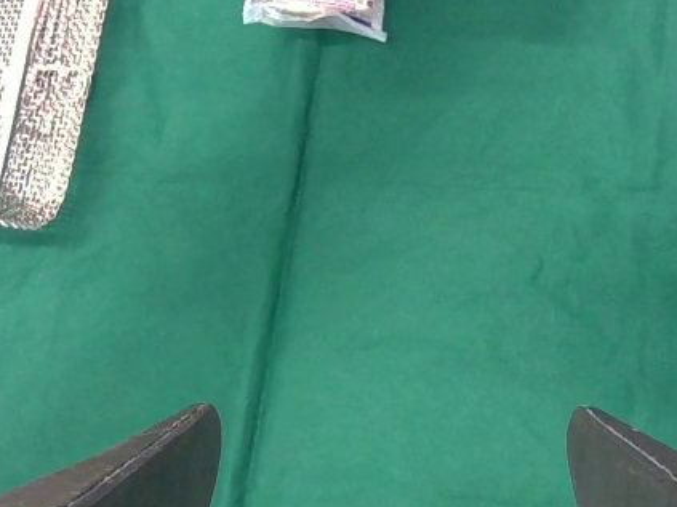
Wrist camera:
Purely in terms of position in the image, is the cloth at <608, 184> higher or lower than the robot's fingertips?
Higher.

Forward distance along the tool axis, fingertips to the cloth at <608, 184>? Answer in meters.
0.211 meters.

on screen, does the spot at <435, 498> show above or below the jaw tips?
Below.

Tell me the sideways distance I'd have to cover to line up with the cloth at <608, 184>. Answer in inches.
4.9 inches right.

